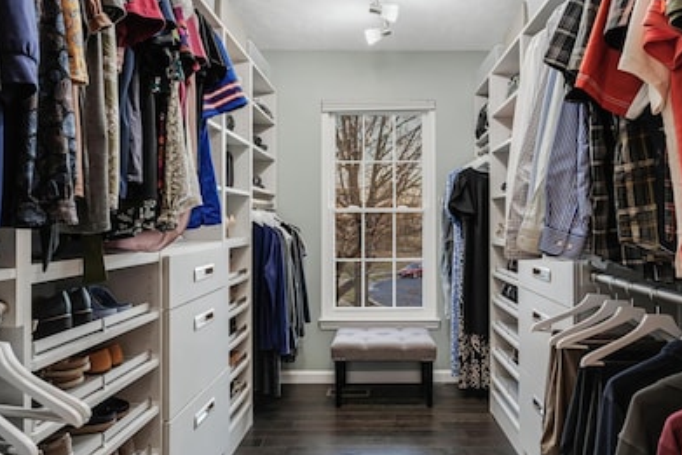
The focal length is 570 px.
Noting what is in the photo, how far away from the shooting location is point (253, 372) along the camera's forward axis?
3554 mm

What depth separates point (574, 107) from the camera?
151cm

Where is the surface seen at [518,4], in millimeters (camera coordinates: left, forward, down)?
(-1019, 3137, -1275)

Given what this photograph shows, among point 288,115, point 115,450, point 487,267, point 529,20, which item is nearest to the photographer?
point 115,450

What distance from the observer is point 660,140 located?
1.21 meters

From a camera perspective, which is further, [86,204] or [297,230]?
[297,230]

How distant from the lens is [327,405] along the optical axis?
368 centimetres

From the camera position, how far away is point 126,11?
50.7 inches

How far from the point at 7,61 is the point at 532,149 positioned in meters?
1.48

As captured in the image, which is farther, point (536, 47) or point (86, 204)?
point (536, 47)

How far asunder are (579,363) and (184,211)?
121 cm

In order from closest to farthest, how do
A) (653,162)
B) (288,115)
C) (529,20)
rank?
1. (653,162)
2. (529,20)
3. (288,115)

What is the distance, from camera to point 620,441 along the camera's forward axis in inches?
41.4

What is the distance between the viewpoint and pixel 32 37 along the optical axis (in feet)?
2.91

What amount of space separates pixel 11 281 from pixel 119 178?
0.30 m

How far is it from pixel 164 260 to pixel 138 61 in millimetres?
730

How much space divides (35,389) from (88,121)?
54 cm

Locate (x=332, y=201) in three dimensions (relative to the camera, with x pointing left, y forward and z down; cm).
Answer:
(6, 432, -20)

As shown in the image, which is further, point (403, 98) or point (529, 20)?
point (403, 98)

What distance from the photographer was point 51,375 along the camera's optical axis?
1.52 metres

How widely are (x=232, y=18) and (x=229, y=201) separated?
38.0 inches

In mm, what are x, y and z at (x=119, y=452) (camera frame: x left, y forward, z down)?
(699, 1868, 715)

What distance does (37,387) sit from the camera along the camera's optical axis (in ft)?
3.54
